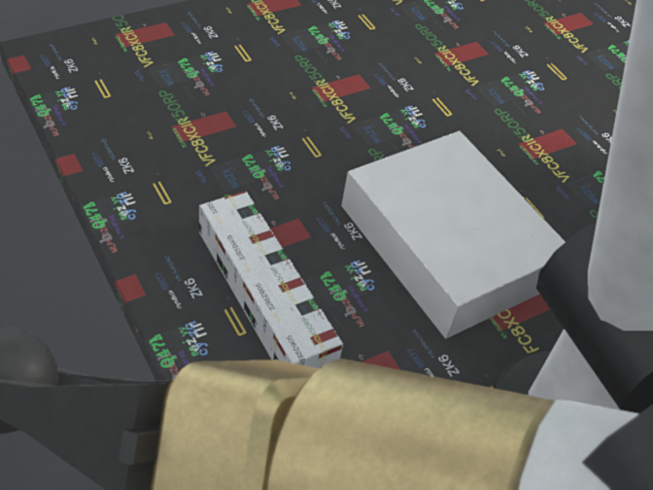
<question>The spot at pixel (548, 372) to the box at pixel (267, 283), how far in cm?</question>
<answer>23.3 centimetres</answer>
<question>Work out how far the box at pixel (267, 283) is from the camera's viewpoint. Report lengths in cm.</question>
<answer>71.3 centimetres</answer>
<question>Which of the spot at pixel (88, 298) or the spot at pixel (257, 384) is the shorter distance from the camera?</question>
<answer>the spot at pixel (257, 384)</answer>
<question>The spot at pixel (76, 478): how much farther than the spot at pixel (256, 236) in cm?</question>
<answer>59.2 centimetres</answer>
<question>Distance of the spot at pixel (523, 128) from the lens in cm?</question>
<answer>93.1 centimetres</answer>
